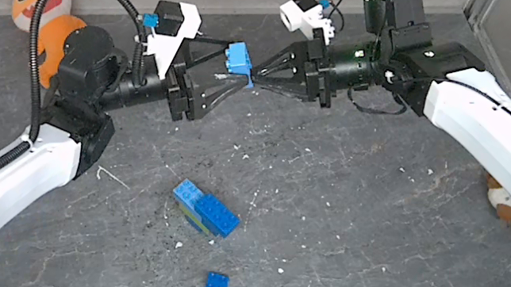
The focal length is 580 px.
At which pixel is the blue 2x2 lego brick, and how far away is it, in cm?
(217, 286), 85.0 cm
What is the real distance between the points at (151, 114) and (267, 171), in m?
0.23
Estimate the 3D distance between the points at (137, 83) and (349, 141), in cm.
50.4
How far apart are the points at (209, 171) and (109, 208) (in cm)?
18.1
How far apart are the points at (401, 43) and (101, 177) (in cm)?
54.8
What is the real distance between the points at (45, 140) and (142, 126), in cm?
43.7
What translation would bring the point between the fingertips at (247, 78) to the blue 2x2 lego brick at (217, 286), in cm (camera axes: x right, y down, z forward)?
-3.2, 30.9, 10.0
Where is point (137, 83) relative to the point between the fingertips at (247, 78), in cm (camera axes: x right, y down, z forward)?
-14.0, 0.5, -5.2
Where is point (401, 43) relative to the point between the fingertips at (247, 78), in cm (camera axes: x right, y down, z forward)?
16.6, -4.2, -8.4
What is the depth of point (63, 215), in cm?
94.5
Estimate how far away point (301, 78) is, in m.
0.71
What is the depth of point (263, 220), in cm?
93.9
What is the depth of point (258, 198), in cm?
96.0
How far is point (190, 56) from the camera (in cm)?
76.0
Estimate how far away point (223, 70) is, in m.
0.70
